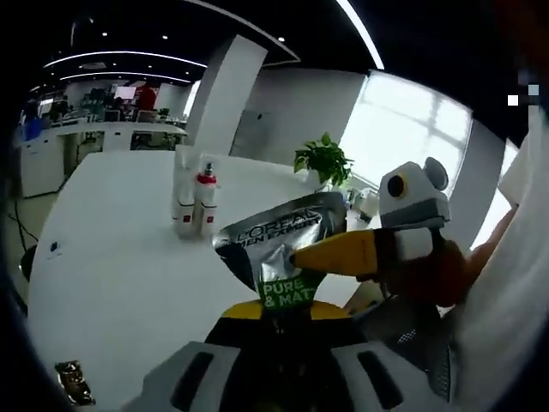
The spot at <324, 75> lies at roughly 2.26 m from the camera.
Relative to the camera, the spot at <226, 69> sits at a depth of 1.90 m.
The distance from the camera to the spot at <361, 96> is 2.06 m.
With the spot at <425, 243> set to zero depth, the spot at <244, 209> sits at 0.46 m.
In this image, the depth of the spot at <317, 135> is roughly 2.53 m.
